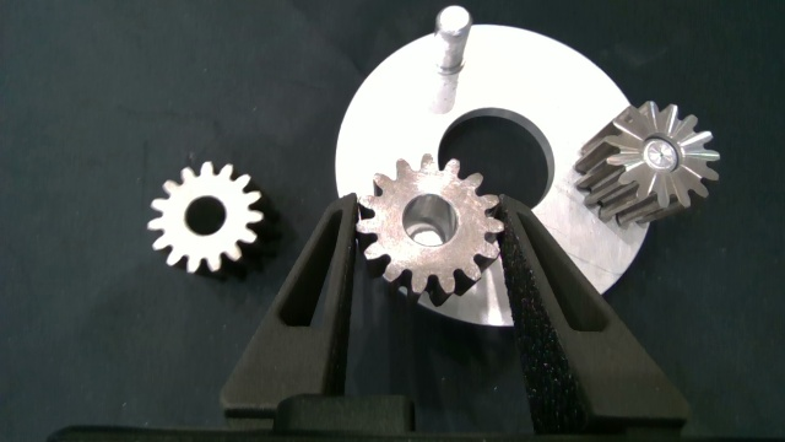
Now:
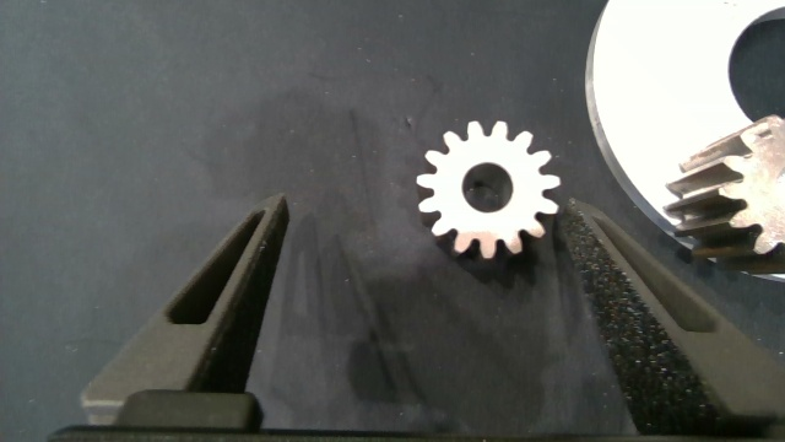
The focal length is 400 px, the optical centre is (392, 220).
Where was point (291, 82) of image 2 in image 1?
[101, 111]
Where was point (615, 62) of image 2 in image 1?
[354, 131]
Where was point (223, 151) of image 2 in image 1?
[26, 160]
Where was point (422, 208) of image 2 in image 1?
[151, 225]
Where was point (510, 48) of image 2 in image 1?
[286, 109]
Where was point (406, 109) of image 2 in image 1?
[191, 146]
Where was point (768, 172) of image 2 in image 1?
[395, 228]
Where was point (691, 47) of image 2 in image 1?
[413, 128]
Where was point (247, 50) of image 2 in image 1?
[69, 79]
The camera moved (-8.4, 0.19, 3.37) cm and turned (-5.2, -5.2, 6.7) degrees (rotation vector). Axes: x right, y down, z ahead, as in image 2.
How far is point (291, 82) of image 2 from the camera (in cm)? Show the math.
In image 1: (101, 111)
Lens distortion: small
Corrected for the turn = (101, 111) rotated by (5.2, 5.2, -6.7) degrees = (135, 111)
Shift in x = 135 - 291 = -156 px
Pixels from centre = 135 - 392 = -257 px
Depth = (focal length * move right - pixels from centre * move ahead) / shift = (400 * (-8.4) - (-257) * 3.37) / (-156) = (-3360 - (-866.09)) / (-156) = -2493.91 / (-156) = 16.0 cm
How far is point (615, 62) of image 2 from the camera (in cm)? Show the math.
In image 1: (354, 131)
Lens distortion: small
Corrected for the turn = (354, 131) rotated by (5.2, 5.2, -6.7) degrees = (377, 96)
Shift in x = 377 - 615 = -238 px
Pixels from centre = 377 - 392 = -15 px
Depth = (focal length * move right - pixels from centre * move ahead) / shift = (400 * (-8.4) - (-15) * 3.37) / (-238) = (-3360 - (-50.55)) / (-238) = -3309.45 / (-238) = 13.9 cm
